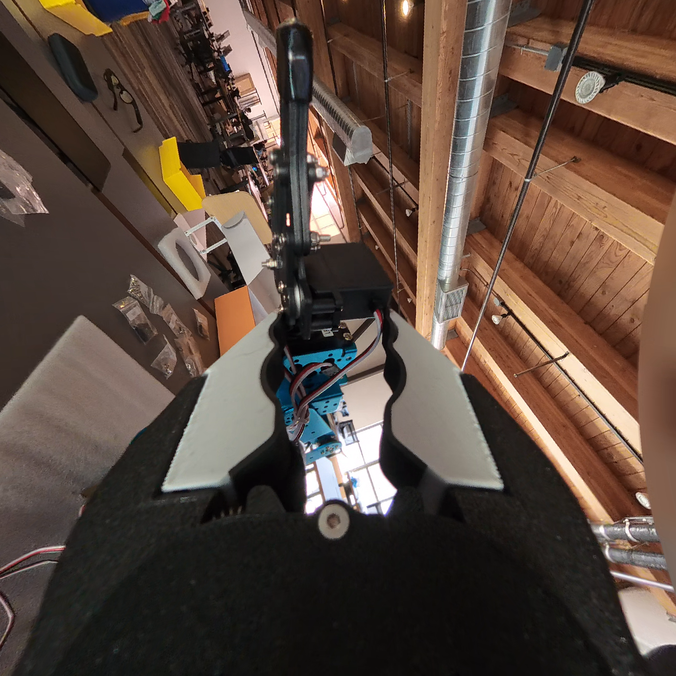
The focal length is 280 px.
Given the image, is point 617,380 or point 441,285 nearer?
point 617,380

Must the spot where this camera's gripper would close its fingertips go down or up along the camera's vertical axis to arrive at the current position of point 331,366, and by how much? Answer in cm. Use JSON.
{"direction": "down", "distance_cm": 2.9}

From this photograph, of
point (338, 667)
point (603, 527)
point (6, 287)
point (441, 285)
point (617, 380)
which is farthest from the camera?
point (441, 285)

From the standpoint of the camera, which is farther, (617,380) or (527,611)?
(617,380)

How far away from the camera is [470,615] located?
41mm

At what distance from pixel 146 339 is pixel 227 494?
0.394 metres

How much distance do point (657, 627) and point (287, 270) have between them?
455.6 cm

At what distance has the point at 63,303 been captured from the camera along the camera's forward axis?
28.2cm

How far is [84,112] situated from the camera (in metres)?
0.440

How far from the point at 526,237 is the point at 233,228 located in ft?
10.194

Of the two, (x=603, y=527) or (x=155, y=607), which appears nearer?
(x=155, y=607)

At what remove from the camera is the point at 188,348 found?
0.477 metres

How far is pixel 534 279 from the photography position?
289.8cm

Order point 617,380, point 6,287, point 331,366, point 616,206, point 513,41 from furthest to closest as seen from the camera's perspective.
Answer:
point 617,380 → point 513,41 → point 616,206 → point 6,287 → point 331,366

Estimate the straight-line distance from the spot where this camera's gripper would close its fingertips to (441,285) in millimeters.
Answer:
3788

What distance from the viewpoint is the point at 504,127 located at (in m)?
2.305

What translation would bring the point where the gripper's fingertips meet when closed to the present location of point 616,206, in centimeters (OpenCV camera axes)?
(166.3, -76.9, 154.2)

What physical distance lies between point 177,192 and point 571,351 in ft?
10.175

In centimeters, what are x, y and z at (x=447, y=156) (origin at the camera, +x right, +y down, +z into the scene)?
(105.5, -175.2, 273.8)

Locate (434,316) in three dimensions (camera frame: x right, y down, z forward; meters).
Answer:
(1.415, -0.316, 4.137)

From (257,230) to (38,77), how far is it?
1042 mm

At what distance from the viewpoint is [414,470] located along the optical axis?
6.8cm

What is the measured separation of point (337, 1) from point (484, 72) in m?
4.967

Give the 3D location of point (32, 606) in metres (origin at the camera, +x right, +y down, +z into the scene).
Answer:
(-0.194, 0.171, 0.180)

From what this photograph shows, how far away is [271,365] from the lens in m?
0.098

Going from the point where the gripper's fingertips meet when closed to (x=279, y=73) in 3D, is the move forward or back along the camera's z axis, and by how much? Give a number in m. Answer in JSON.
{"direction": "back", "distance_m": 0.072}

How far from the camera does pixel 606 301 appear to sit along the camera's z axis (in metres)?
2.302
